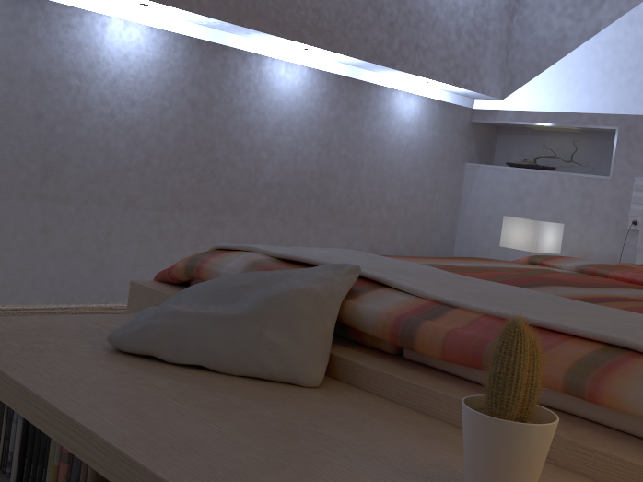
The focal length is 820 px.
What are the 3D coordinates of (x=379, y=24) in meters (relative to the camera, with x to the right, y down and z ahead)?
(0.31, -1.15, 4.29)

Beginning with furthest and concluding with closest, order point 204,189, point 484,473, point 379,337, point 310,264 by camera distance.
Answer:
point 204,189
point 310,264
point 379,337
point 484,473

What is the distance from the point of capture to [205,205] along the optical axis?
157 inches

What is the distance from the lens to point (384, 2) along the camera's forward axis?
14.1 feet

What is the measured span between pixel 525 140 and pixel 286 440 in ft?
14.2

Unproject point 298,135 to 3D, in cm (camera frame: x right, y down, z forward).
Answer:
(-12, -56, 431)

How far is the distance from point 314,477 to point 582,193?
3856 mm

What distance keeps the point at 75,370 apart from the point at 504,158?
4.28 metres

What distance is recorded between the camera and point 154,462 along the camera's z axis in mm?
1198

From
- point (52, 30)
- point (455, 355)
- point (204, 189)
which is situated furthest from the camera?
point (204, 189)

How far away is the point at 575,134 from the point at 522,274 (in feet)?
8.87

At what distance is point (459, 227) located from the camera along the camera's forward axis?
5341 mm

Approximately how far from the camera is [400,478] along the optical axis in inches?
49.5

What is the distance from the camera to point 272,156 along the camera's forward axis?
4216 mm

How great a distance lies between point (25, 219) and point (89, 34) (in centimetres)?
83

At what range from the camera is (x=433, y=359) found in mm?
1783

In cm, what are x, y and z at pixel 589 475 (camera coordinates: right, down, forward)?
(44, 39, 137)

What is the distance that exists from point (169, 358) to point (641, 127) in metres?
3.53

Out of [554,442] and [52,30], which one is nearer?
[554,442]

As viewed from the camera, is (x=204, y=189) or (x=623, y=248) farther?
(x=623, y=248)

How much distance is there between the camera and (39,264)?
3461 millimetres

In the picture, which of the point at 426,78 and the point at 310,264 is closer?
the point at 310,264

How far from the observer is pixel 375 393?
1.73 meters
